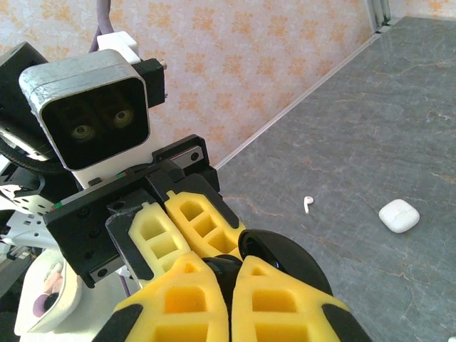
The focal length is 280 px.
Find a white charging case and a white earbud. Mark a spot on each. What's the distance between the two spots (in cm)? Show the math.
White charging case: at (398, 215), depth ~ 40.1 cm
White earbud: at (307, 202), depth ~ 51.7 cm
Offset in the image plane ~ 10.1 cm
Depth offset = 51.7 - 40.1 = 11.6 cm
Total distance = sqrt(offset in the image plane**2 + depth offset**2) = sqrt(10.1**2 + 11.6**2) = 15.4 cm
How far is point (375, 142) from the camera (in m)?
0.519
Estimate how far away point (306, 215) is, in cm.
50.8
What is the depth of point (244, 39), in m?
0.667
